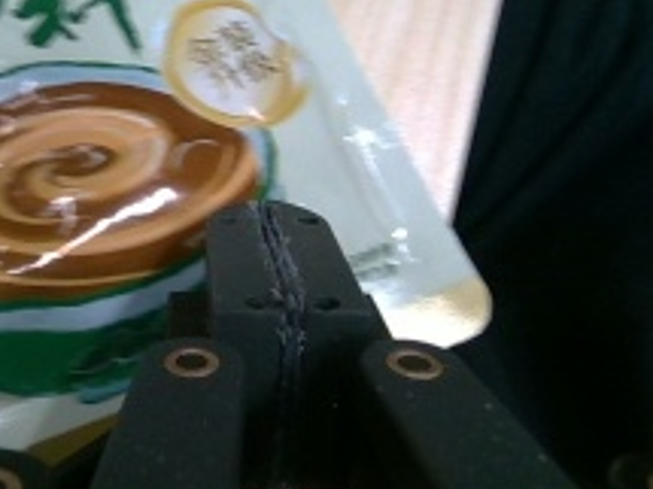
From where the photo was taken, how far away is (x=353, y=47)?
0.142m

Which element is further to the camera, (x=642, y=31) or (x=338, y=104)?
(x=642, y=31)

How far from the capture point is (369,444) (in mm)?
72

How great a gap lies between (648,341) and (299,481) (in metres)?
0.159

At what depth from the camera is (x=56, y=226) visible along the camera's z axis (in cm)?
9.1

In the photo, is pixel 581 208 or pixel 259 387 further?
pixel 581 208

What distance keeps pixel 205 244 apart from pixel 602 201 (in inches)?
7.09

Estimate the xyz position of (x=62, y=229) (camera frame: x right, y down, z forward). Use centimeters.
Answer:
(-3.9, -0.2, 9.2)

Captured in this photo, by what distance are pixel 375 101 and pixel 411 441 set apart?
0.088 m

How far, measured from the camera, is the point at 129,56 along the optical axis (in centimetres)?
11.3

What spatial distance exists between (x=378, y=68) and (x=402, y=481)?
0.099 metres

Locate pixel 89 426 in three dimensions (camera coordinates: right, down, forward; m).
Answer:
(-0.035, 0.027, 0.093)

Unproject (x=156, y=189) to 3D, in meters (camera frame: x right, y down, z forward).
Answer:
(-0.027, -0.009, 0.101)

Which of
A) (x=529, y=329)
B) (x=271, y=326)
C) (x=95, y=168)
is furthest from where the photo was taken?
(x=529, y=329)

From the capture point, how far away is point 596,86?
25.8 centimetres

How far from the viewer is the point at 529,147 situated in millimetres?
251

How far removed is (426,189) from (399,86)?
25mm

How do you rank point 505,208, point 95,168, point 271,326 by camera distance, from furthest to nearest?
point 505,208
point 95,168
point 271,326

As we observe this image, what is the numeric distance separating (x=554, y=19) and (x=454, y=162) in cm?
14.1

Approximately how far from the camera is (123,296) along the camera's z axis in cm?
9.6

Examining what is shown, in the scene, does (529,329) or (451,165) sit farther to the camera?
(529,329)

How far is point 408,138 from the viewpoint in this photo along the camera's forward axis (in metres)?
0.140

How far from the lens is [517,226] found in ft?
0.817
